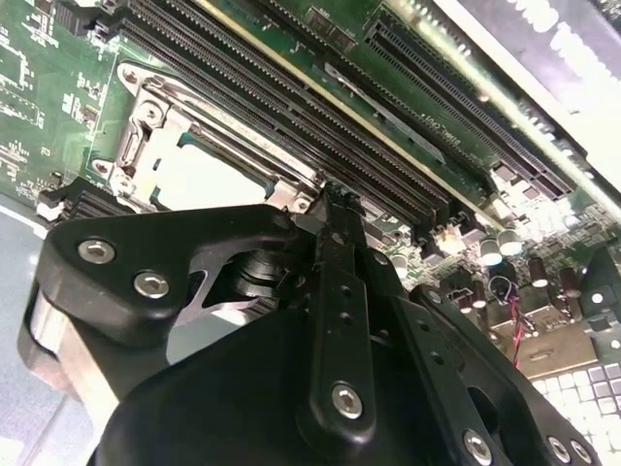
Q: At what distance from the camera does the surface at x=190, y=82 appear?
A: Looks like 0.136 metres.
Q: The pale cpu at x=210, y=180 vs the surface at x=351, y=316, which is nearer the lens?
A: The surface at x=351, y=316 is in front.
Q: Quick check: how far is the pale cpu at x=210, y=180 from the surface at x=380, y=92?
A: 0.077 metres or so.
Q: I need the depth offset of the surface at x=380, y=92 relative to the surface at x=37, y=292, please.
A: 0.057 metres farther.
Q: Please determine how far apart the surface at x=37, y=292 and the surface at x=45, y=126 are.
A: approx 0.129 metres
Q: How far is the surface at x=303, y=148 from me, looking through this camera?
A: Roughly 0.148 metres from the viewpoint.
